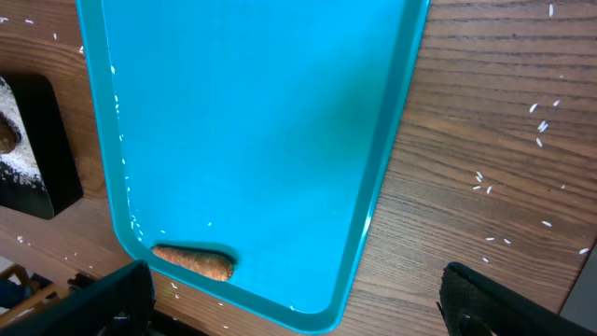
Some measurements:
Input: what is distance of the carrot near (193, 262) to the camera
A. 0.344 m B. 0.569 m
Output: A
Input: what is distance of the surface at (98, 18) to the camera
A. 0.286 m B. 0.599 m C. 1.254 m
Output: A
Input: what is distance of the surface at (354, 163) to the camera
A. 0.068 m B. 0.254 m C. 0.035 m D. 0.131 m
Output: B
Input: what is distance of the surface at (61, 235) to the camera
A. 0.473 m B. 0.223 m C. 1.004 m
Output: A
